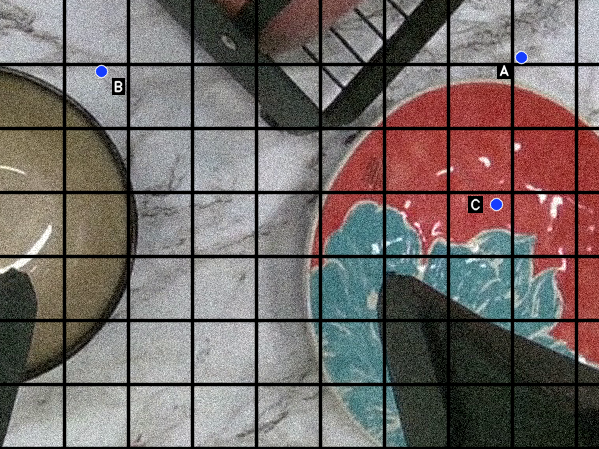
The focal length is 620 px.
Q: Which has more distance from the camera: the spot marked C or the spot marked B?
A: The spot marked C
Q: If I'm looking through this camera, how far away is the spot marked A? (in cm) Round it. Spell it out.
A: Thirty-eight centimetres
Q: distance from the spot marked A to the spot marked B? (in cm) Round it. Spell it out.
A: Twenty-five centimetres
